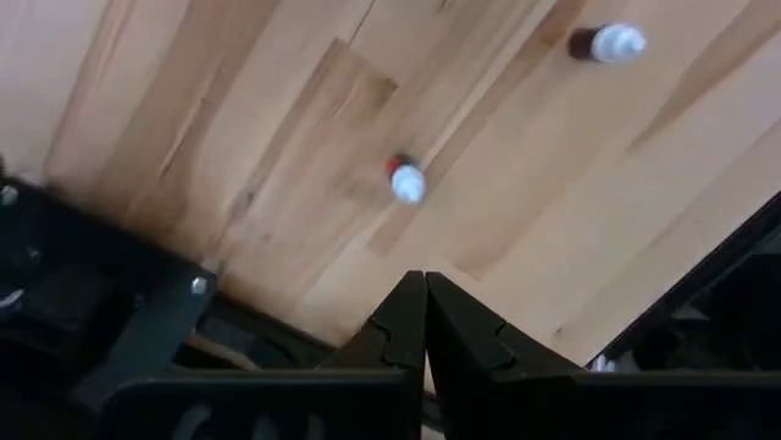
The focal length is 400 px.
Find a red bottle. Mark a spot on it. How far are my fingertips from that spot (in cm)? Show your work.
Where the fingertips would meet: pixel (430, 293), depth ~ 11.0 cm
Red bottle: pixel (405, 182), depth ~ 21.6 cm
Ahead = object depth - fingertip depth = 21.6 - 11.0 = 10.6 cm
Right of the fingertips ~ -0.4 cm
Down from the fingertips ~ -4.2 cm
Distance = sqrt(ahead**2 + right**2 + down**2) = sqrt(10.6**2 + (-0.4)**2 + (-4.2)**2) = 11.4 cm
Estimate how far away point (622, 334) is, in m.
0.34
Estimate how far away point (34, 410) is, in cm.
15.7
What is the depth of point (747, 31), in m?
0.24
